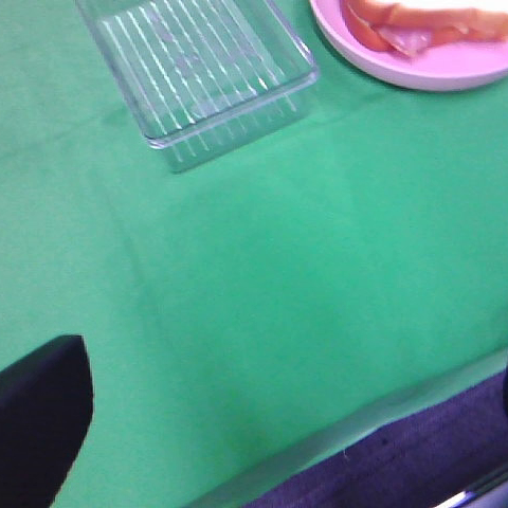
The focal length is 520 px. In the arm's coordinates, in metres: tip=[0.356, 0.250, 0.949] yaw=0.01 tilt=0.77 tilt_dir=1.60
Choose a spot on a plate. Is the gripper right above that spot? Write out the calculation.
Plate: pixel (460, 66)
Where the gripper would land: (296, 425)
Error right in the picture ≈ 0.131 m
Error up in the picture ≈ 0.273 m
Picture right, in the arm's axes = (cos(yaw), sin(yaw)) = (cos(0.01), sin(0.01)) = (1.000, 0.010)
Picture up, in the arm's axes = (-sin(yaw), cos(yaw)) = (-0.010, 1.000)
Move = error right * picture right + error up * picture up = 0.131 * (1.000, 0.010) + 0.273 * (-0.010, 1.000) = (0.128, 0.274) m
Target = tip + move = (0.356, 0.250) + (0.128, 0.274) = (0.484, 0.524) m
Length of the move = sqrt(0.128^2 + 0.274^2) = 0.302 m
Lined up (within 0.02 m)? 0.302 >= 0.02, so no
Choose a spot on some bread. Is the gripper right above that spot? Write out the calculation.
Bread: pixel (409, 26)
Where the gripper would land: (296, 425)
Error right in the picture ≈ 0.085 m
Error up in the picture ≈ 0.289 m
Picture right, in the arm's axes = (cos(yaw), sin(yaw)) = (cos(0.01), sin(0.01)) = (1.000, 0.010)
Picture up, in the arm's axes = (-sin(yaw), cos(yaw)) = (-0.010, 1.000)
Move = error right * picture right + error up * picture up = 0.085 * (1.000, 0.010) + 0.289 * (-0.010, 1.000) = (0.082, 0.290) m
Target = tip + move = (0.356, 0.250) + (0.082, 0.290) = (0.438, 0.540) m
Length of the move = sqrt(0.082^2 + 0.290^2) = 0.301 m
Lined up (within 0.02 m)? 0.301 >= 0.02, so no
